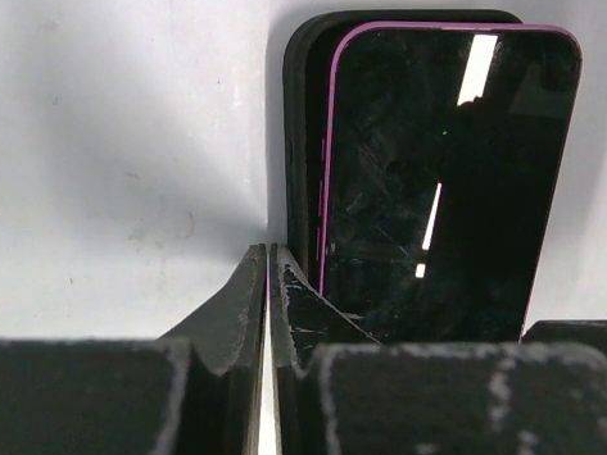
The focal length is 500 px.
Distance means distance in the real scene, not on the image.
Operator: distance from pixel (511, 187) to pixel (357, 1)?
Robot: 7.0cm
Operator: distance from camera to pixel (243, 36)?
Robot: 12.4cm
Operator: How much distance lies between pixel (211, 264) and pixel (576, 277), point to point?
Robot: 14.9cm
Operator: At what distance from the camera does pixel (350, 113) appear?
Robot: 12.7cm
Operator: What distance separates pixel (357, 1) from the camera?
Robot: 13.2cm
